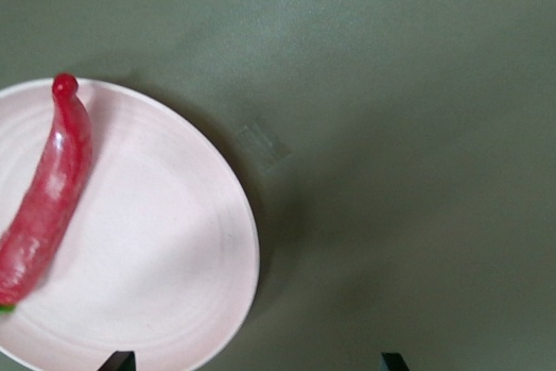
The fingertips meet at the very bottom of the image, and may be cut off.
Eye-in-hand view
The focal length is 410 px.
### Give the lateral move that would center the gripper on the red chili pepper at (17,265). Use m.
0.149 metres to the left

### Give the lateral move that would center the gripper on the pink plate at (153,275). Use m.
0.077 metres to the left

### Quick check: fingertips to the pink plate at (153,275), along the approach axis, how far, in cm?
10.6 centimetres

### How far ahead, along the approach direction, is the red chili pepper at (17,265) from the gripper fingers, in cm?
7.9 centimetres

